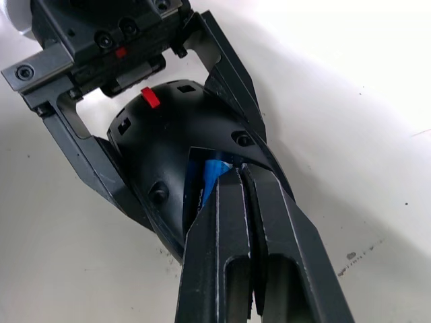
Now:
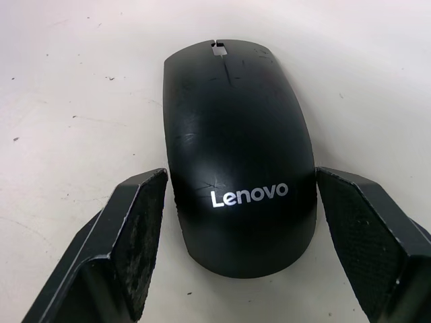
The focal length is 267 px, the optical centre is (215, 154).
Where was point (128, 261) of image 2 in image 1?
on the gripper
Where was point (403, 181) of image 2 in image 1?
out of view
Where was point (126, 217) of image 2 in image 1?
on the gripper
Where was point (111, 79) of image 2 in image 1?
out of view
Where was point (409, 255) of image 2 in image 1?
on the gripper
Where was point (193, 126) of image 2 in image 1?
moved
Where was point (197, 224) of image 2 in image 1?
moved
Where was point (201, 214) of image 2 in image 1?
moved
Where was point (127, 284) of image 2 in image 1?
on the gripper
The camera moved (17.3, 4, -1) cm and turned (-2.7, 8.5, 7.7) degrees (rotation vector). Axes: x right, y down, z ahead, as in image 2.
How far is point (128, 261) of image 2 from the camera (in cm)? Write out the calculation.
Same point in image 1: it moves with the camera, so can't triangulate
Estimated depth: about 6.3 cm
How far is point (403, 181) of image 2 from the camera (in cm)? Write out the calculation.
Same point in image 1: out of view, so can't triangulate
Estimated depth: about 10.7 cm
